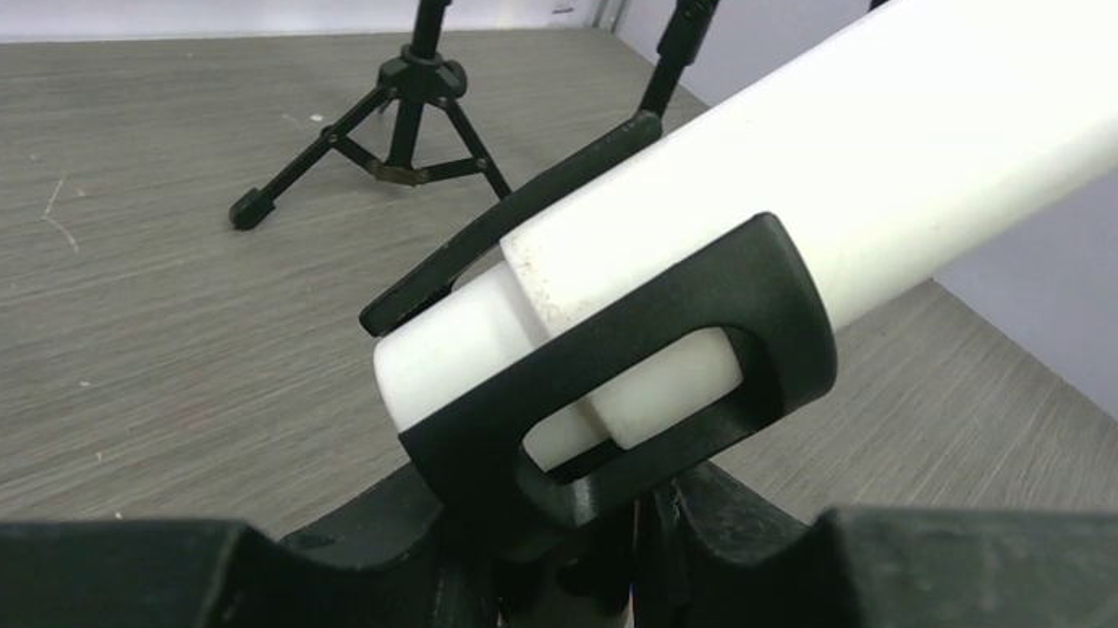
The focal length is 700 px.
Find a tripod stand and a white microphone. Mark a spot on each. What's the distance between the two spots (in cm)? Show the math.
Tripod stand: at (423, 81), depth ≈ 36.8 cm
White microphone: at (1075, 42), depth ≈ 7.3 cm
Gap in the image plane ≈ 16.7 cm
Depth gap = 36.8 - 7.3 = 29.5 cm
Straight-line distance = √(gap in the image plane² + depth gap²) = √(16.7² + 29.5²) = 33.9 cm
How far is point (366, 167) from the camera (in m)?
0.398
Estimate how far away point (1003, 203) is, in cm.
7.7
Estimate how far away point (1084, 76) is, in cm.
7.3
